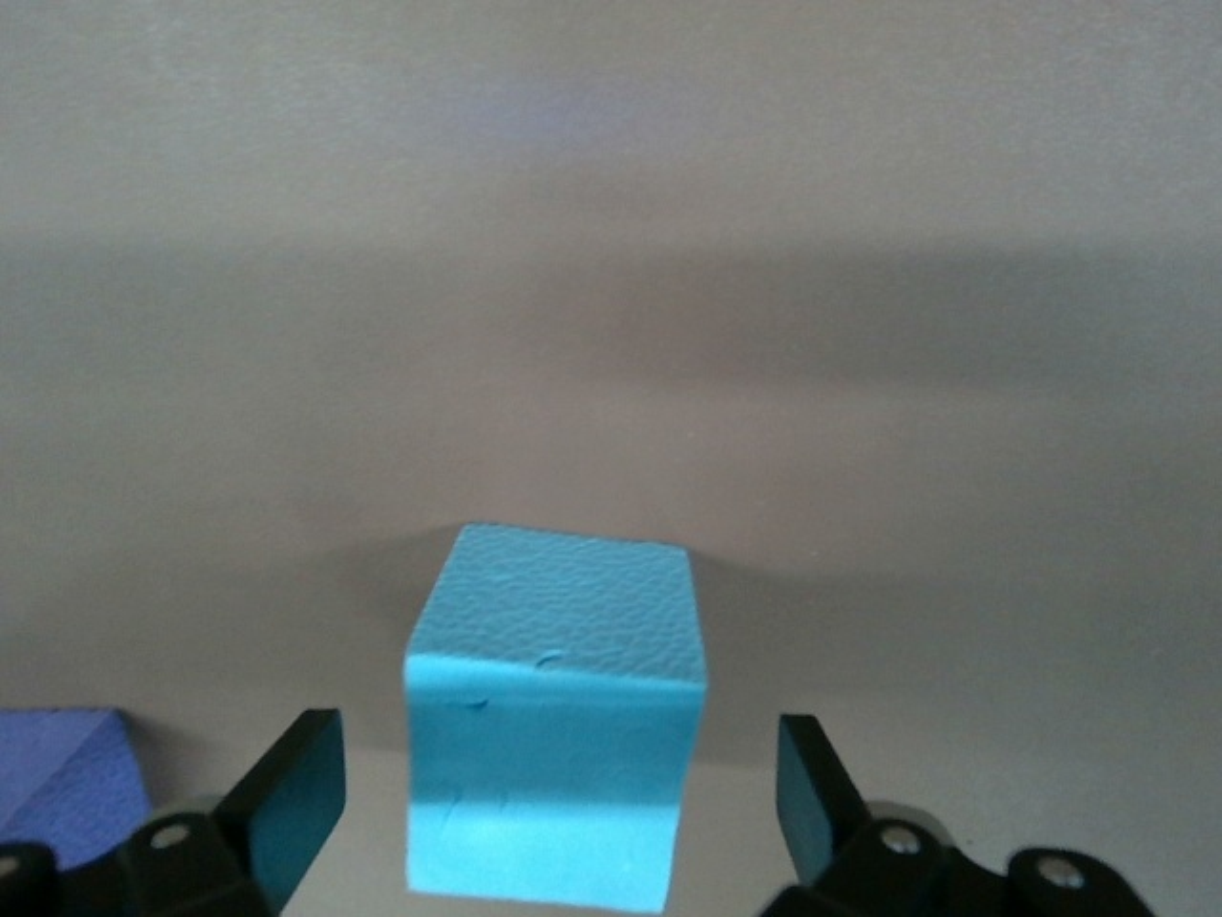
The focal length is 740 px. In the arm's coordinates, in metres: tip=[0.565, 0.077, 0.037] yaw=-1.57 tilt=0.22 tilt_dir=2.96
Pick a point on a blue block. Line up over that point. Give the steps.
Blue block: at (554, 669)
Where the gripper would land: (567, 730)
Offset right in the image ≈ -0.001 m
Offset up in the image ≈ 0.026 m
Image right, in the arm's axes = (cos(yaw), sin(yaw)) = (cos(-1.57), sin(-1.57)) = (0.001, -1.000)
Image up, in the arm's axes = (-sin(yaw), cos(yaw)) = (1.000, 0.001)
Move = offset right × image right + offset up × image up = -0.001 × (0.001, -1.000) + 0.026 × (1.000, 0.001) = (0.026, 0.001) m
Target = tip + move = (0.565, 0.077) + (0.026, 0.001) = (0.591, 0.078) m
Distance to move = √(0.026² + 0.001²) = 0.026 m
Lined up before moving (within 0.02 m)? 0.026 ≥ 0.02, so no
